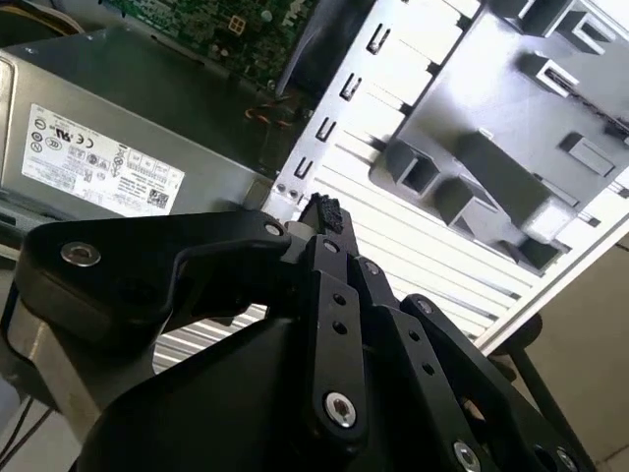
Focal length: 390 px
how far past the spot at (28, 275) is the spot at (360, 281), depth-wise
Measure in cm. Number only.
5
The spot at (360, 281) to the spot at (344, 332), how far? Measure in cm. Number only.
3
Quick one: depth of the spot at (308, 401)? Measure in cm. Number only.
6
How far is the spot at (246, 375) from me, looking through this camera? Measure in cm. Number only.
7
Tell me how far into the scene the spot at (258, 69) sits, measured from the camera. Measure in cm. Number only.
32
